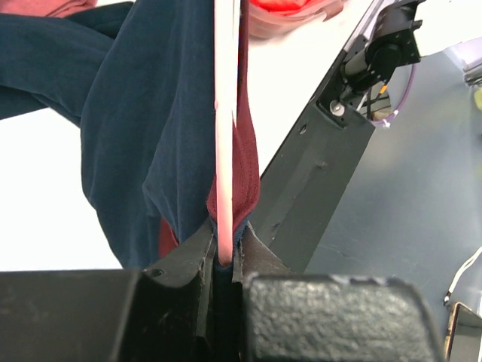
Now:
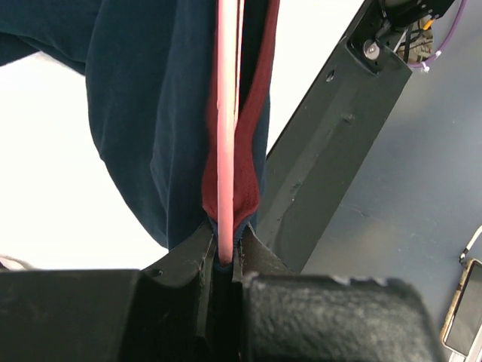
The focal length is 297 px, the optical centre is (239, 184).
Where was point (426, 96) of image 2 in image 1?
[391, 148]
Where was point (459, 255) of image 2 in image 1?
[443, 298]
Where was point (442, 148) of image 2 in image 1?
[411, 194]
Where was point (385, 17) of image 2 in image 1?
[346, 83]
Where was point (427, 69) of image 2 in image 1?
[388, 124]
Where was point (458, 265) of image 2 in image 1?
[443, 309]
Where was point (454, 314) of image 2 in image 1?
[447, 359]
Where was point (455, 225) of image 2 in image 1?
[434, 267]
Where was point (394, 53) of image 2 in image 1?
[357, 111]
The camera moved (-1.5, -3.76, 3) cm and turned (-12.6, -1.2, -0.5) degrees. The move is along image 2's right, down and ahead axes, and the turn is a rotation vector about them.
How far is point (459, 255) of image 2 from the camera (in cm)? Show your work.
Same point in image 1: (443, 298)
Lens distortion: small
Corrected for the turn = (443, 298) rotated by (12.6, 1.2, 0.5) degrees = (439, 231)
Shift in y = 231 − 255 = -24 px
Pixels from centre = 231 − 184 = 47 px
Depth = (focal length × move down − pixels from centre × move ahead) / shift = (297 × (-3.76) − 47 × 3) / (-24) = (-1116.72 − 141) / (-24) = -1257.72 / (-24) = 52.4 cm
